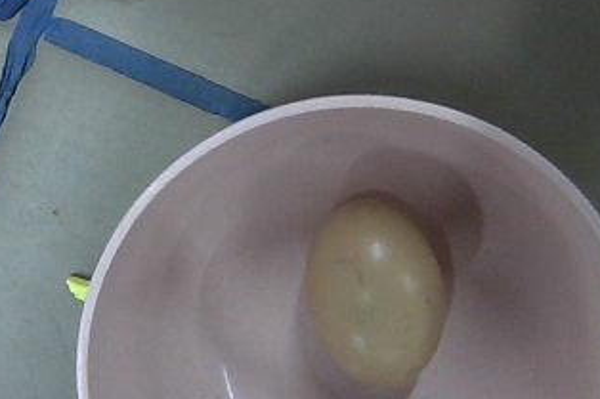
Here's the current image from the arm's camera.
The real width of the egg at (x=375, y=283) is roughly 1.6 inches.
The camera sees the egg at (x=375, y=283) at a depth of 10.2 inches.
